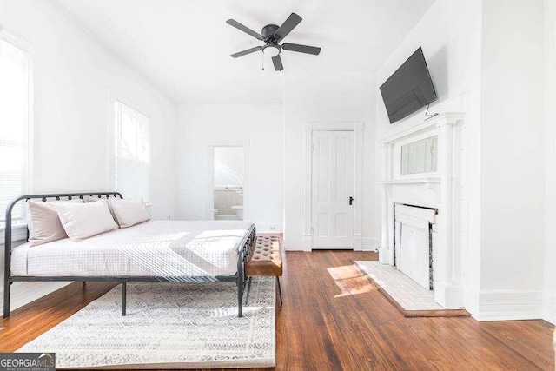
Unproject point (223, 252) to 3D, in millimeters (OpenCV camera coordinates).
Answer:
(-431, 531, 2178)

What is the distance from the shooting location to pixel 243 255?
2.29 m

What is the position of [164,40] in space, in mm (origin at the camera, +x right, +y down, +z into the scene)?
(-1438, -1841, 3482)

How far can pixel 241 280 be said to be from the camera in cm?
217

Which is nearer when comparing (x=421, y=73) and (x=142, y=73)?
(x=421, y=73)

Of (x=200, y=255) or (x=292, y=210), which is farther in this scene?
(x=292, y=210)

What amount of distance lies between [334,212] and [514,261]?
2577 millimetres

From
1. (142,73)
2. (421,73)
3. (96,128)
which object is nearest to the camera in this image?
(421,73)

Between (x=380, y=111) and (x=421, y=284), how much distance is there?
2.70m

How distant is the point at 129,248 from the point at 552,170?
344 centimetres

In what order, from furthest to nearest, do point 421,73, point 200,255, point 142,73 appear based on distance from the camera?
point 142,73 > point 421,73 > point 200,255

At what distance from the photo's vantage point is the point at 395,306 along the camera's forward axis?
2.45 metres

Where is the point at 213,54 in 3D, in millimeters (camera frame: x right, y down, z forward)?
(-909, -1842, 3854)

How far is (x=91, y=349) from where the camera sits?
5.76 ft

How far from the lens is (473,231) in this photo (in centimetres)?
232

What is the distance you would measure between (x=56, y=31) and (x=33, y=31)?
0.32 m

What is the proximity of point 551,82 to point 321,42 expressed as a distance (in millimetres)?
2342

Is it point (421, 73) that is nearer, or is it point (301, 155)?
point (421, 73)

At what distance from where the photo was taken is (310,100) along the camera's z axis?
4.63 m

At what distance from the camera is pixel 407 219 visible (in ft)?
10.4

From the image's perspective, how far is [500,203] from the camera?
225 centimetres

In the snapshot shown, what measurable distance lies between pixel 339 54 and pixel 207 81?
2345 mm

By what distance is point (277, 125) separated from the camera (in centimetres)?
626
